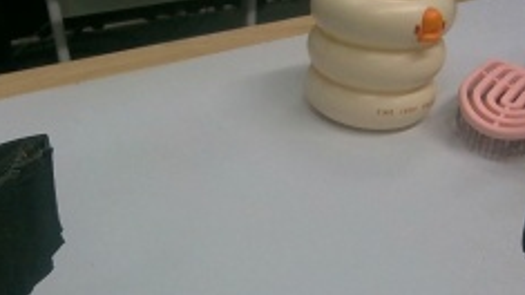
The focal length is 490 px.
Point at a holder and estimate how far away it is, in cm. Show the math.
Pixel: (378, 48)
Opposite edges: (310, 45), (446, 55)
Size in the image = sqrt((446 - 310)^2 + (55 - 45)^2) = 136 px
Real size ≈ 9.8 cm
Distance from the camera = focal length * real size / size in the image = 490 * 9.8 / 136 = 35.3 cm
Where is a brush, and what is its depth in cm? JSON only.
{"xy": [517, 99], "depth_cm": 35.2}
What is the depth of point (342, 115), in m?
0.360
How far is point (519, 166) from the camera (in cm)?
33.0
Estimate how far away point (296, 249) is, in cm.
26.4
